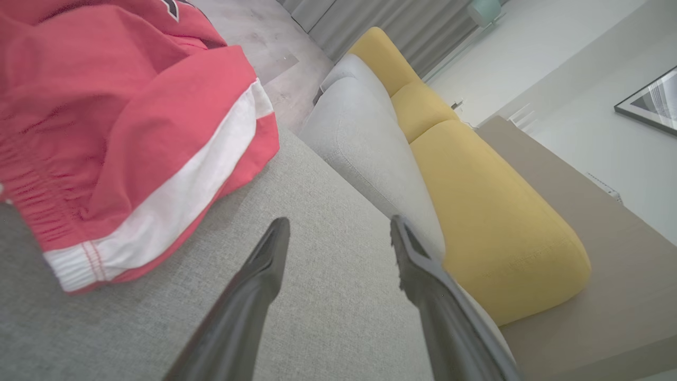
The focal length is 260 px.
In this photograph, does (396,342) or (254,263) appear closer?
(254,263)

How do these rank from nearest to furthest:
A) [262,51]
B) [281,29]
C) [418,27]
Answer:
[262,51]
[281,29]
[418,27]

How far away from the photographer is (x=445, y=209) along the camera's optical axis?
1060mm

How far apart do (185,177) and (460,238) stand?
3.075 ft

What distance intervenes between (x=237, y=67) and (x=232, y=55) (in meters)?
0.017

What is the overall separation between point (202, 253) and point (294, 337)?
0.313 feet

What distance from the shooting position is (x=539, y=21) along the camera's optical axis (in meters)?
2.146

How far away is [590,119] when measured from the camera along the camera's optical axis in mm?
1526

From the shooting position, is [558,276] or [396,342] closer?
[396,342]

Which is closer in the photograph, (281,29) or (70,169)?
(70,169)

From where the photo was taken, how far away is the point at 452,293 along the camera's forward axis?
6.8 cm

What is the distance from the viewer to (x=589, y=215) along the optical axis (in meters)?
0.952

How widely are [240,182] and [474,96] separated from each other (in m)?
2.456

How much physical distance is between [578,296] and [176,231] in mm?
1144

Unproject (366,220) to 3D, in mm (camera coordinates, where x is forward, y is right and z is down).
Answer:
(416, 45, 29)

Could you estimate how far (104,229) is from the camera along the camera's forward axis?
0.407 feet

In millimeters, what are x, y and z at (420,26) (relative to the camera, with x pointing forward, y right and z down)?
(3153, 1021, -2187)

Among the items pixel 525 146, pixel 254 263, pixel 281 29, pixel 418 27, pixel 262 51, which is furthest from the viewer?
pixel 418 27

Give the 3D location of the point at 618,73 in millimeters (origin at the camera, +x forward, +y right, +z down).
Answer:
(1564, 1821, -835)

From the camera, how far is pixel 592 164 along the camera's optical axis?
4.454 feet

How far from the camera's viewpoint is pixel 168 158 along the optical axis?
0.141 m

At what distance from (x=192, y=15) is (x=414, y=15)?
3.730 m

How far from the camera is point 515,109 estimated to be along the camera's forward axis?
69.70 inches
